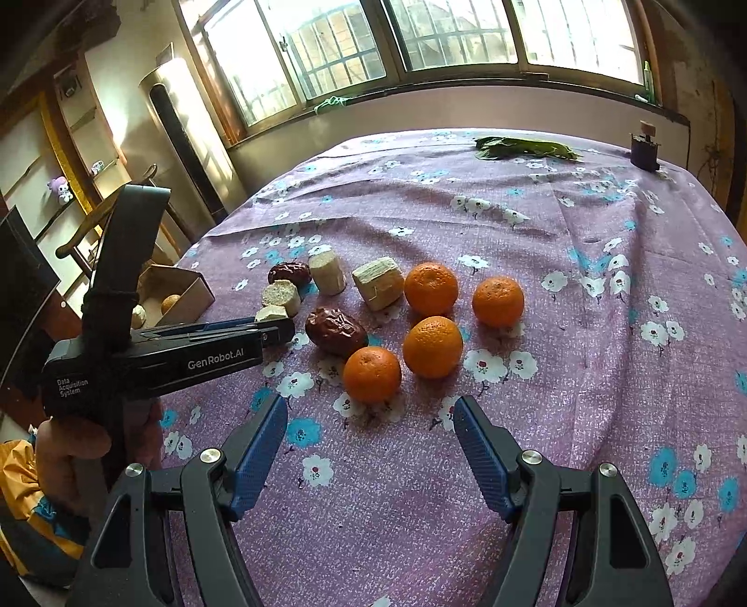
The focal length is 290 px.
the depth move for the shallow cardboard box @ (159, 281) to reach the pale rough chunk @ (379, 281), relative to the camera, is closer
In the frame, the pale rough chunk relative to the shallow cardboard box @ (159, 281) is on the right.
